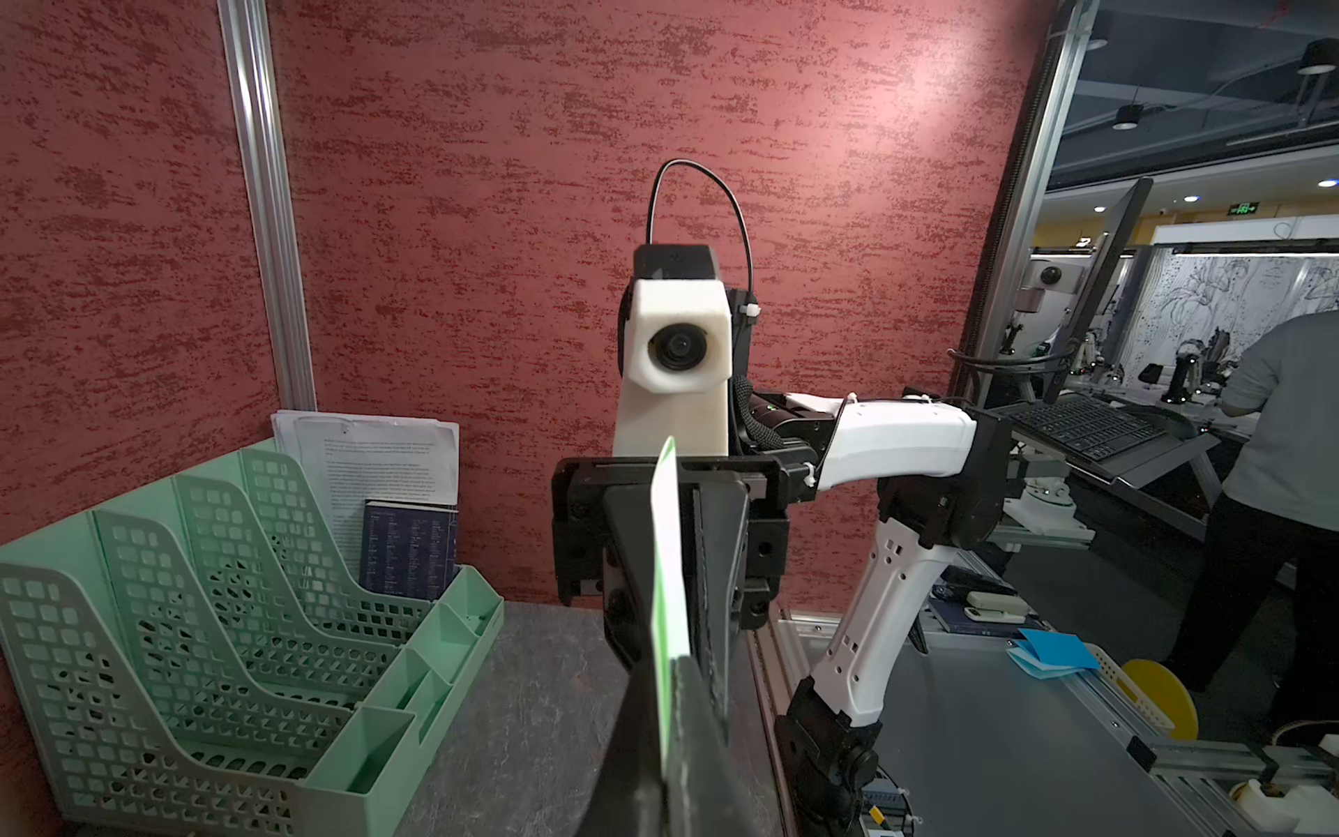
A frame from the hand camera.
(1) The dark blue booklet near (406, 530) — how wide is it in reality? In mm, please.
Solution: 131 mm
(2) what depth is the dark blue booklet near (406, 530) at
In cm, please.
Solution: 69 cm
